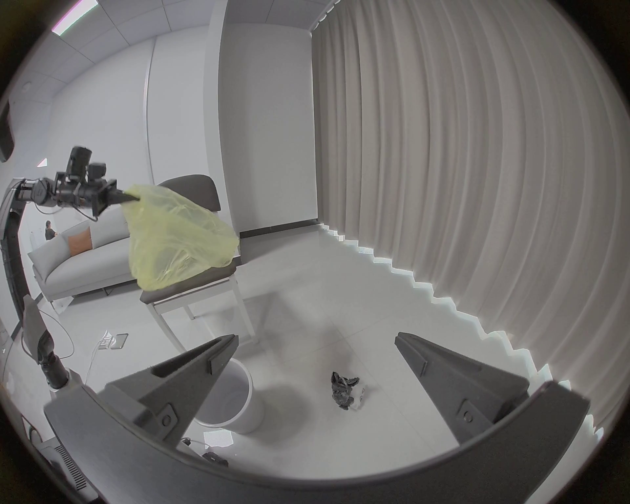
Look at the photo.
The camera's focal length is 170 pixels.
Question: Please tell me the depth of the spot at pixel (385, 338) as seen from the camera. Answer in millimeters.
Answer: about 759 mm

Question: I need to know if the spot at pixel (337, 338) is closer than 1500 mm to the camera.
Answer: yes

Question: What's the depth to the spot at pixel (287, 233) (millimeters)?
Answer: about 2213 mm

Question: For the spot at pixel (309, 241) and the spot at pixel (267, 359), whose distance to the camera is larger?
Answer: the spot at pixel (309, 241)

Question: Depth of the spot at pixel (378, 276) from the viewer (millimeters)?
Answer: about 1251 mm

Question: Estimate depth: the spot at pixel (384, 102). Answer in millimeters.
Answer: about 920 mm

